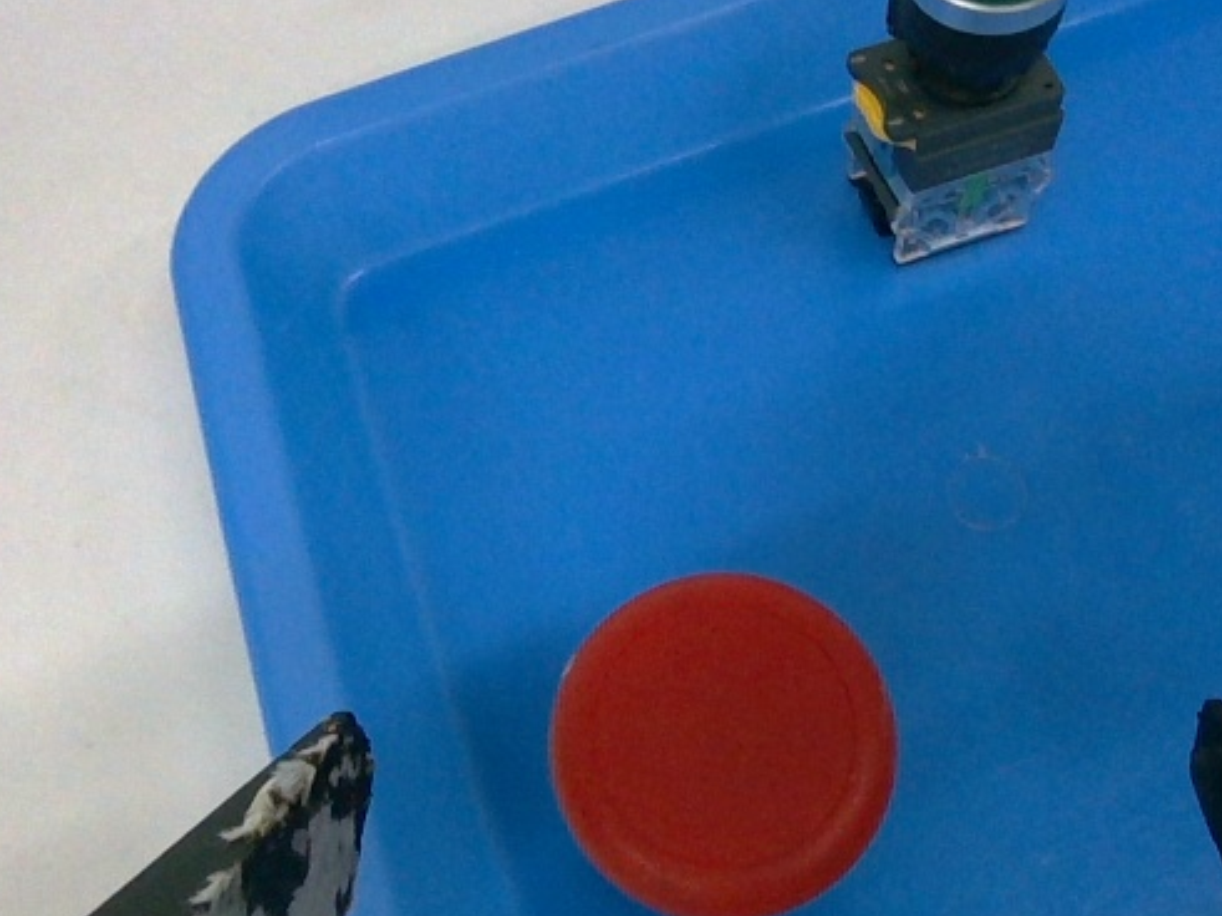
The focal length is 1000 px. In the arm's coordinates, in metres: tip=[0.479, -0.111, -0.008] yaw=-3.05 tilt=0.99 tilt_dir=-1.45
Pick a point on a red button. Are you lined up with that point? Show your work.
Red button: at (725, 747)
Going straight down, the gripper lands at: (791, 755)
Gap right in the picture ≈ -0.008 m
Gap up in the picture ≈ 0.002 m
Picture right, in the arm's axes = (cos(yaw), sin(yaw)) = (cos(-3.05), sin(-3.05)) = (-0.996, -0.091)
Picture up, in the arm's axes = (-sin(yaw), cos(yaw)) = (0.091, -0.996)
Move = gap right × picture right + gap up × picture up = -0.008 × (-0.996, -0.091) + 0.002 × (0.091, -0.996) = (0.008, -0.001) m
Target = tip + move = (0.479, -0.111) + (0.008, -0.001) = (0.487, -0.112) m
Distance to move = √(0.008² + (-0.001)²) = 0.008 m
Lined up (within 0.02 m)? 0.008 < 0.02, so yes
